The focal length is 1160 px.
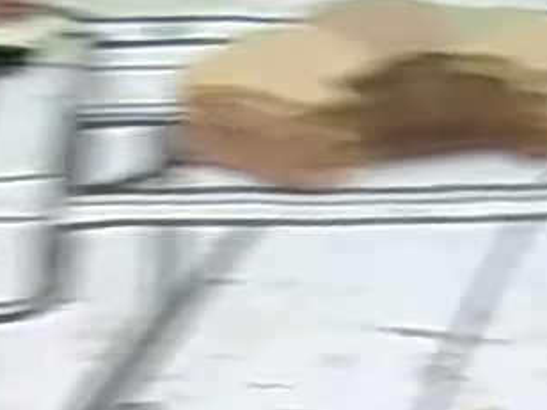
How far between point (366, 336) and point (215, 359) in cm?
9.2

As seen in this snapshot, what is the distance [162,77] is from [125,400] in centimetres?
42.2

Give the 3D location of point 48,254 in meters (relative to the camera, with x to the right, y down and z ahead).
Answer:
(-0.145, 0.032, 0.774)

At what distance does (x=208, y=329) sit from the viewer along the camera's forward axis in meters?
0.704

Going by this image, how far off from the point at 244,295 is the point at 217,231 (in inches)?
2.96

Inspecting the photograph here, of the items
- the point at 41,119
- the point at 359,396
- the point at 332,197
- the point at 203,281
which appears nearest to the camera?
the point at 359,396

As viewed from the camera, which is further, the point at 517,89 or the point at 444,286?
the point at 517,89

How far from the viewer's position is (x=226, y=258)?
767 millimetres

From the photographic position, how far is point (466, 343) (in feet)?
2.281

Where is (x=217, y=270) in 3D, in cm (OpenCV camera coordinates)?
(-3.6, 4.2, 75.5)

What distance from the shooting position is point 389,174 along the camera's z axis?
0.877 meters

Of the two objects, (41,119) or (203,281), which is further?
(41,119)

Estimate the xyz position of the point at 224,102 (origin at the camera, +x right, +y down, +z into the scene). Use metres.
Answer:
(-0.037, -0.078, 0.894)

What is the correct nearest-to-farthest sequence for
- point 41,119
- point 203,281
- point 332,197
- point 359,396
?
point 359,396 < point 203,281 < point 332,197 < point 41,119

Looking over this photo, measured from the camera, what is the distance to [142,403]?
0.649m

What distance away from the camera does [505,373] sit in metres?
0.669

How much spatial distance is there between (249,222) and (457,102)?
20.3cm

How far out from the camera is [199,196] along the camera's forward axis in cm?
84.2

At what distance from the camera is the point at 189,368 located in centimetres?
67.4

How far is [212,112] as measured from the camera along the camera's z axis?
89.7 centimetres

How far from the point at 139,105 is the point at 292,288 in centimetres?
29.7

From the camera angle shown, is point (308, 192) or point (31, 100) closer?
point (308, 192)

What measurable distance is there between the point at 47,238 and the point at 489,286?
0.295 m
